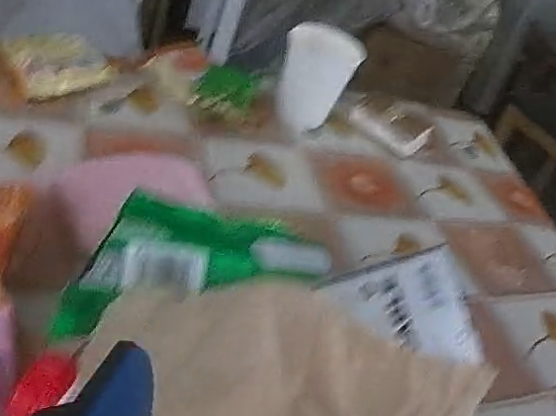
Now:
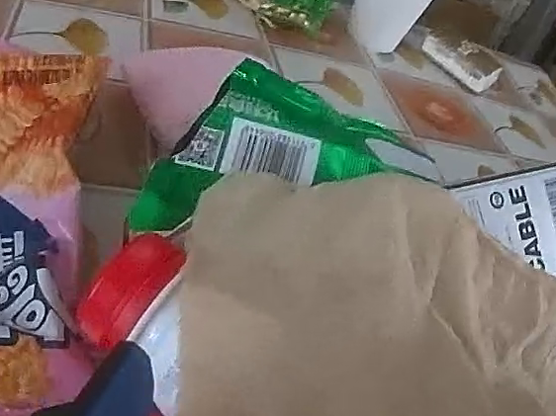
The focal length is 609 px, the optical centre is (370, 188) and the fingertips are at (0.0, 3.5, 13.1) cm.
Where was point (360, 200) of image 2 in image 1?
[237, 305]
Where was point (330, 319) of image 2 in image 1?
[207, 408]
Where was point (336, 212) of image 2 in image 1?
[215, 317]
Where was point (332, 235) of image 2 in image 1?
[211, 337]
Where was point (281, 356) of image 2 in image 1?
out of view
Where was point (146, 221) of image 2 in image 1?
[65, 332]
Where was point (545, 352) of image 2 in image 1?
out of view
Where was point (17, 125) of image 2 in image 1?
out of view
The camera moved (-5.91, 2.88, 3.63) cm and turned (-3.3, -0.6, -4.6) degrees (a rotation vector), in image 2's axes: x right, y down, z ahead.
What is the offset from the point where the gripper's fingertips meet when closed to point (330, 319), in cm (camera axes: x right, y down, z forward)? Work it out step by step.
In image 1: (207, 408)
Lens distortion: too large to triangulate
Depth ≈ 18.3 cm
Right of the camera = (x - centre x) × depth / focal length = (330 - 370) × 18.3 / 609 = -1.2 cm
Down from the camera = (y - centre y) × depth / focal length = (319 - 188) × 18.3 / 609 = 3.9 cm
From the fingertips = (right, down, depth) - fingertips = (-1.2, 3.9, 18.3) - (0.0, 3.5, 13.1) = (-1.2, 0.4, 5.2) cm
If I closed now, would that point be between the fingertips? no
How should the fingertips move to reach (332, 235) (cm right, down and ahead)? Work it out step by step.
In image 1: (211, 337)
Lens distortion: too large to triangulate
Depth ≈ 21.6 cm
Right of the camera = (x - centre x) × depth / focal length = (332 - 370) × 21.6 / 609 = -1.3 cm
Down from the camera = (y - centre y) × depth / focal length = (235 - 188) × 21.6 / 609 = 1.7 cm
From the fingertips = (right, down, depth) - fingertips = (-1.3, 1.7, 21.6) - (0.0, 3.5, 13.1) = (-1.3, -1.8, 8.5) cm
If I closed now, would that point be between the fingertips? no
